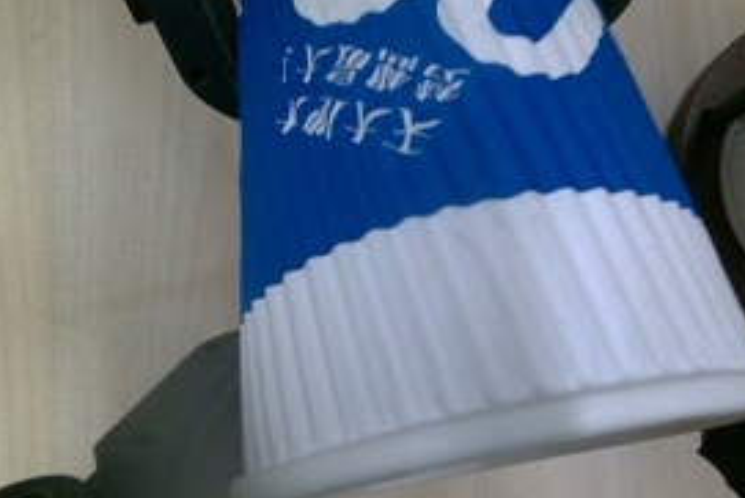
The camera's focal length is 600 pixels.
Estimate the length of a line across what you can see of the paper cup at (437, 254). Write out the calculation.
Real size ≈ 5.0 cm
Edges: (246, 254), (713, 254)
Size in the image = 713 − 246 = 467 px
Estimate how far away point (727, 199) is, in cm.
17.0
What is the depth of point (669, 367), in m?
0.054
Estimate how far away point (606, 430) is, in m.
0.050
